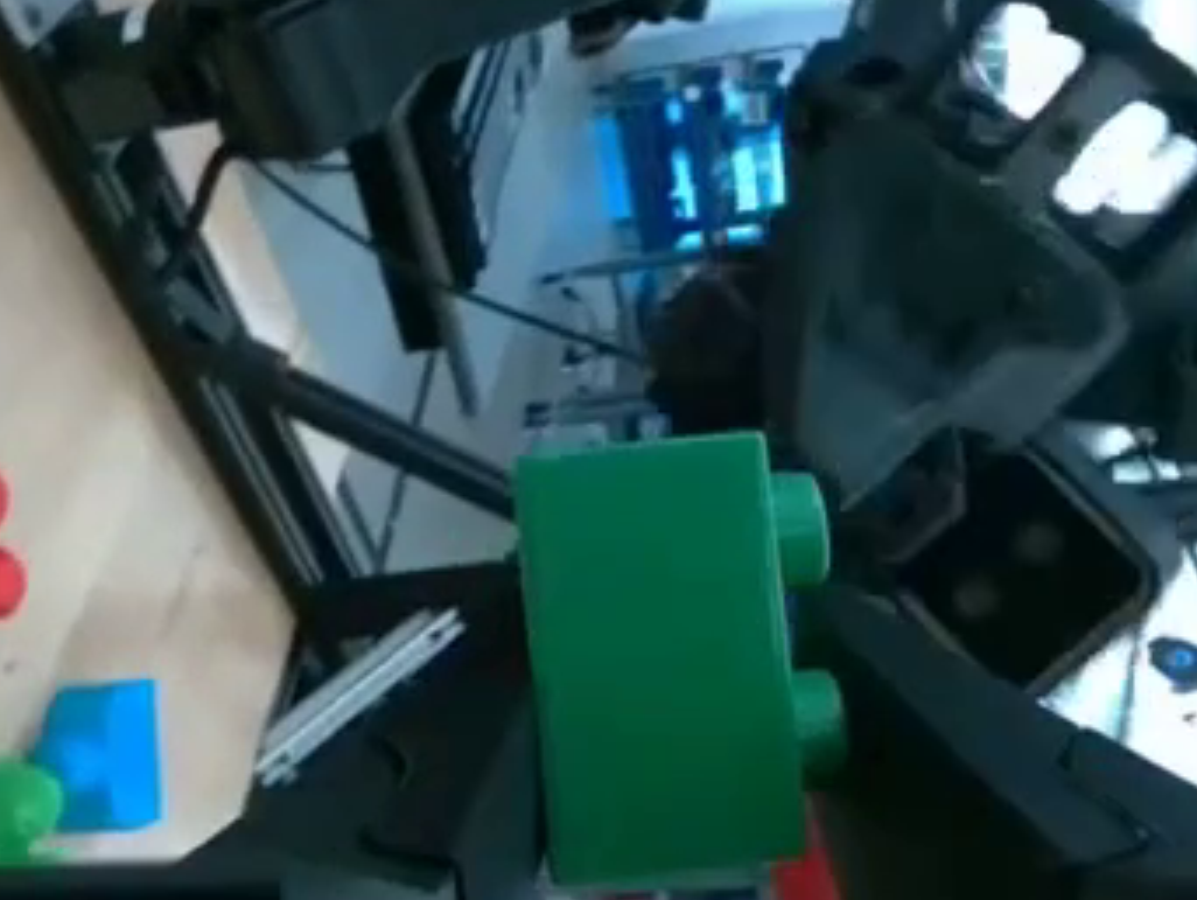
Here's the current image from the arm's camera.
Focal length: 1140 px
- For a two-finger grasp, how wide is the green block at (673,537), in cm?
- The green block at (673,537): about 2.0cm.
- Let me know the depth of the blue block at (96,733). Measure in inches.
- I'd estimate 18.5in.
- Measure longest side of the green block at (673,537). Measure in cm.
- Looks like 3.2cm.
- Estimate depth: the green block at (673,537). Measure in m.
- It's roughly 0.089m from the lens.
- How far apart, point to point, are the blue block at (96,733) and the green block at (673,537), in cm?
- roughly 44.9cm
